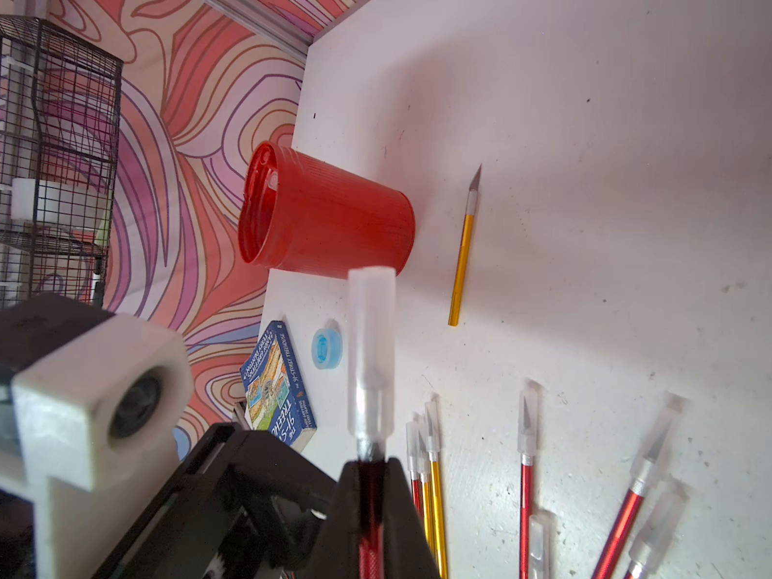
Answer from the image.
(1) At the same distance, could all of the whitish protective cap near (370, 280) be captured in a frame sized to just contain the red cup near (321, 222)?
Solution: yes
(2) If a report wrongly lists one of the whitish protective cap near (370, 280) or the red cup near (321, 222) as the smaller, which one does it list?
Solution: the red cup
